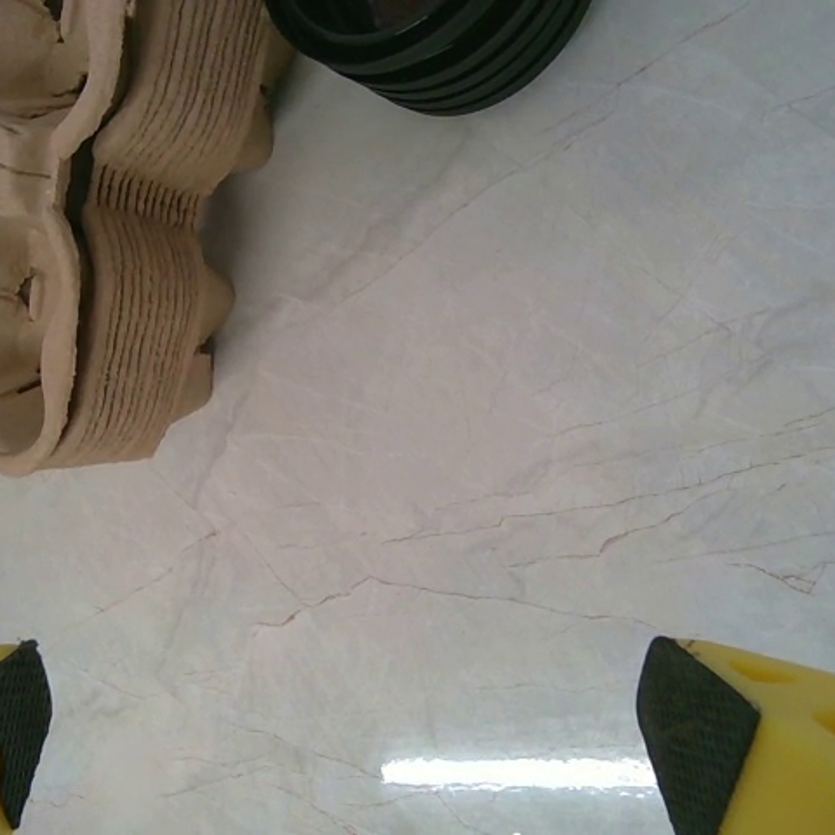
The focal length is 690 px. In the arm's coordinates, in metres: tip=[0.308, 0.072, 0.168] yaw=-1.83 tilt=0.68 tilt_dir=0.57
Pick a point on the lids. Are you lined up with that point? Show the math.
Lids: at (427, 53)
Spot straight below the gripper: (585, 514)
Error right in the picture ≈ -0.027 m
Error up in the picture ≈ 0.134 m
Picture right, in the arm's axes = (cos(yaw), sin(yaw)) = (cos(-1.83), sin(-1.83)) = (-0.256, -0.967)
Picture up, in the arm's axes = (-sin(yaw), cos(yaw)) = (0.967, -0.256)
Move = error right * picture right + error up * picture up = -0.027 * (-0.256, -0.967) + 0.134 * (0.967, -0.256) = (0.136, -0.008) m
Target = tip + move = (0.308, 0.072) + (0.136, -0.008) = (0.444, 0.064) m
Length of the move = sqrt(0.136^2 + (-0.008)^2) = 0.136 m
Lined up (within 0.02 m)? 0.136 >= 0.02, so no
